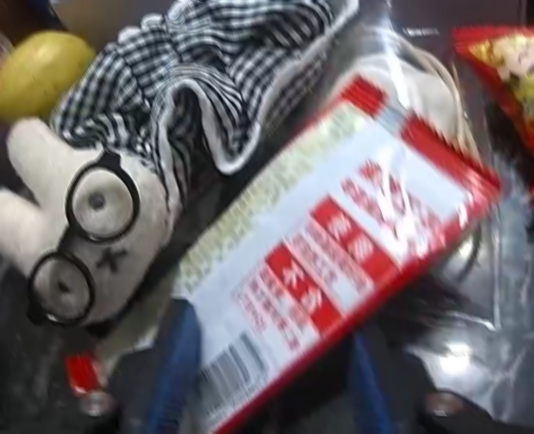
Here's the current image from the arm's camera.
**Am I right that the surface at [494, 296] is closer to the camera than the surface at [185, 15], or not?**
Yes

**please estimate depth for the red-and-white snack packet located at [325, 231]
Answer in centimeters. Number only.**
12

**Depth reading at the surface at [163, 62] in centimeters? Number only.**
14

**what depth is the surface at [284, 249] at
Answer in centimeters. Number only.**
12

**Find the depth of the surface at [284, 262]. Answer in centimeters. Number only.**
12

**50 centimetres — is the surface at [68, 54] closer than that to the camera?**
Yes

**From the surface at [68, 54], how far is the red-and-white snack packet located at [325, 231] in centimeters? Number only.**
16

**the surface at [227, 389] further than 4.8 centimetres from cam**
Yes

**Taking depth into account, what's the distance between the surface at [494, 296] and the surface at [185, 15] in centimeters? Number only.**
13

